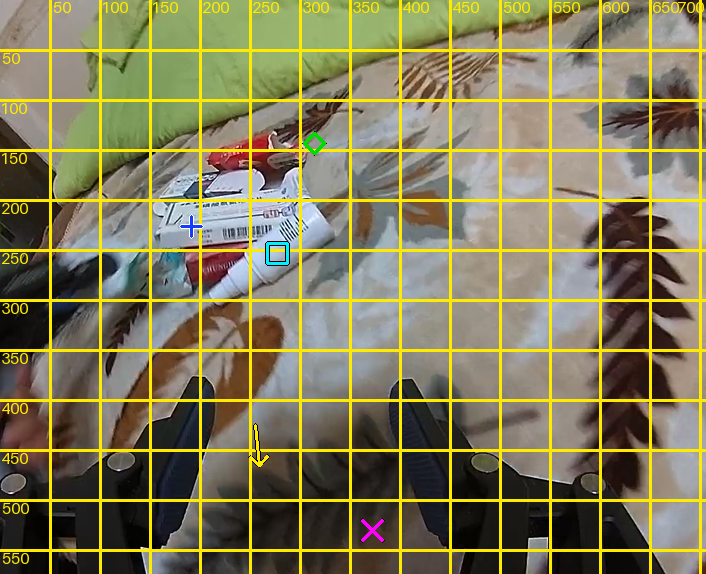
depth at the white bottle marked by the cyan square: 10.2 inches
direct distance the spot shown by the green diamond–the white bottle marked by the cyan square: 6.3 inches
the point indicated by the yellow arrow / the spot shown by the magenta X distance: 2.8 inches
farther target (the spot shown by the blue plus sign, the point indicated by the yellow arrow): the spot shown by the blue plus sign
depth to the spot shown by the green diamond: 14.3 inches
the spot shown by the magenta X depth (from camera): 5.7 inches
